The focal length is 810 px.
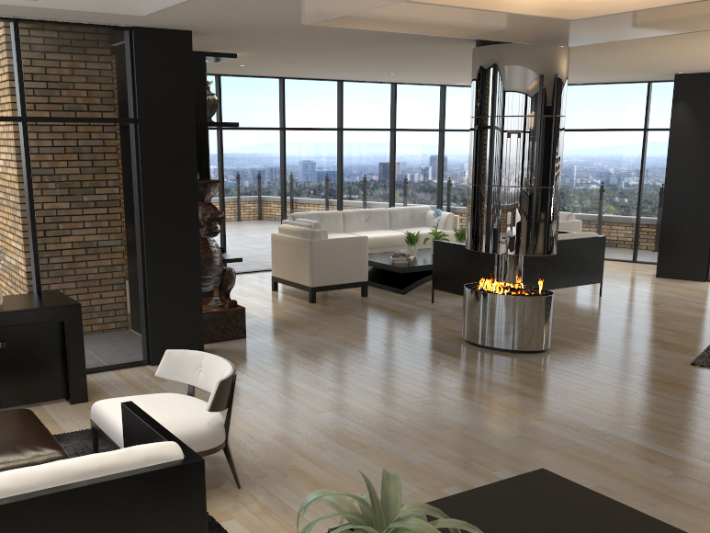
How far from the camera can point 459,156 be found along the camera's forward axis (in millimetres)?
13756

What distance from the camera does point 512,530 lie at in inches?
67.2

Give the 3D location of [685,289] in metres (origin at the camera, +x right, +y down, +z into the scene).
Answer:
(4.26, 0.31, 10.57)

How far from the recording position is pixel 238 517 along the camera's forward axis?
4.05m

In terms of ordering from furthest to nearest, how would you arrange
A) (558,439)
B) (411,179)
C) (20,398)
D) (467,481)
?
(411,179), (20,398), (558,439), (467,481)

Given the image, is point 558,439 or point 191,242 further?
point 191,242

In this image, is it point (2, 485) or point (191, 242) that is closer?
point (2, 485)

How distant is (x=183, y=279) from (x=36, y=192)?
1.36m

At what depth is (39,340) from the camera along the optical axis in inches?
225

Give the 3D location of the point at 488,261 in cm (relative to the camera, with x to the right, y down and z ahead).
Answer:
(146, -5, 894)

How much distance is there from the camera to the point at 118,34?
647 cm

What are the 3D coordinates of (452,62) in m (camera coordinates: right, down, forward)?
(1.11, -2.32, 9.54)

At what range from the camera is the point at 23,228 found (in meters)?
6.23

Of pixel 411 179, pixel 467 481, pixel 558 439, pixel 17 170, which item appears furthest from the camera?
pixel 411 179

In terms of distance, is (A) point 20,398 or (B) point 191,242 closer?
(A) point 20,398

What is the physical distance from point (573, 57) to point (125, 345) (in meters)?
5.57

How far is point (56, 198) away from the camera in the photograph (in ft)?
20.8

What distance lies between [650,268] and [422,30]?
38.9 ft

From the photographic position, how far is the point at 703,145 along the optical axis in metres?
11.0

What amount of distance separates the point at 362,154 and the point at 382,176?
51 cm

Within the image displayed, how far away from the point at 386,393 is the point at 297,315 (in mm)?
2931

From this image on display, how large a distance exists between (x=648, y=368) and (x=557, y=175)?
5.97ft

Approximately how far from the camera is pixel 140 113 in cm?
654
